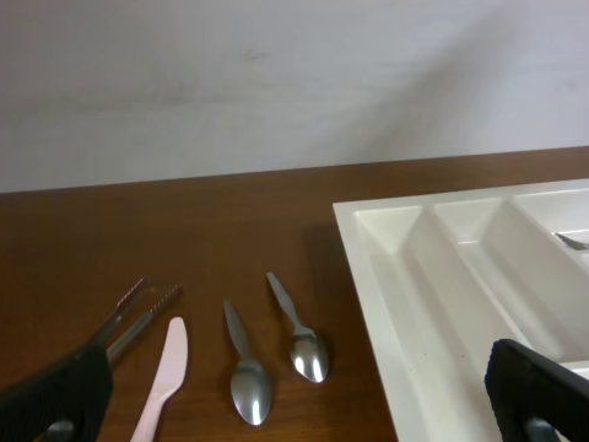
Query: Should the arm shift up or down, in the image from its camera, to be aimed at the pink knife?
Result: down
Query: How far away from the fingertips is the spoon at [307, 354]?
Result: 8.3 in
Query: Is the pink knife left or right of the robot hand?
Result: left
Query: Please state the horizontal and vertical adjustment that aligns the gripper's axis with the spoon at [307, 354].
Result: 0.2 in to the right, then 5.8 in down
